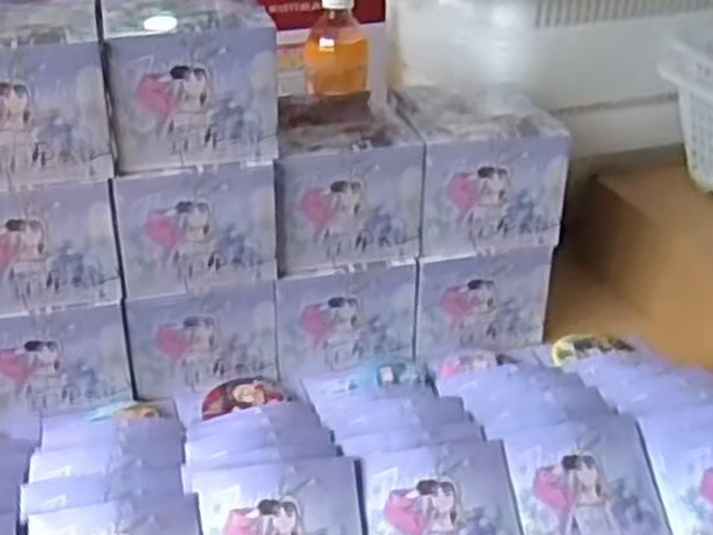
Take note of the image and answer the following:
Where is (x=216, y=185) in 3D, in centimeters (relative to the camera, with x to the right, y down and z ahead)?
(-9.1, -5.3, 57.4)

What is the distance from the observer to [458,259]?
2.161 feet

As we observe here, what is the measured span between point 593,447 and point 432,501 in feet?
0.345

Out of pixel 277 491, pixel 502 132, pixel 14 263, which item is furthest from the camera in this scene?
pixel 502 132

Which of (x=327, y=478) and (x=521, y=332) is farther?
(x=521, y=332)

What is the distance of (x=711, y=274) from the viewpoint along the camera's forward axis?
0.696 m

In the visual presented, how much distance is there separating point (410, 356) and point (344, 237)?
114mm

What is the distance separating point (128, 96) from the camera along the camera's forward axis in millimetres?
530

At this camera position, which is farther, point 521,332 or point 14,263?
point 521,332

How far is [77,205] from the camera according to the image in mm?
548

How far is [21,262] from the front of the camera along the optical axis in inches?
21.94

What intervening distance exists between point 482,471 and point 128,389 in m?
0.255

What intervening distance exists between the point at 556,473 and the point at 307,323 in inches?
7.99

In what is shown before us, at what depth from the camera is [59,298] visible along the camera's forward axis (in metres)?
0.577

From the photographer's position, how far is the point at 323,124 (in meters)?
0.646

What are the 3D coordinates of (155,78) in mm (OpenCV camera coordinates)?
(-122, -115, 531)

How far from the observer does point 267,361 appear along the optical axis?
25.58 inches

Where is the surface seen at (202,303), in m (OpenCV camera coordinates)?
(-0.107, 0.025, 0.611)

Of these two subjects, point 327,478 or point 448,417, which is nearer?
point 327,478

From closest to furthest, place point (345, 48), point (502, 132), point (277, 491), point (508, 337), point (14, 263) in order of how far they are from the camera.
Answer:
point (277, 491) → point (14, 263) → point (502, 132) → point (508, 337) → point (345, 48)

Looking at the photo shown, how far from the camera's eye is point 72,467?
0.517 metres

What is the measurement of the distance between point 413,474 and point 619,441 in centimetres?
13.5

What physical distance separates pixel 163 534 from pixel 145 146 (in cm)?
23.1
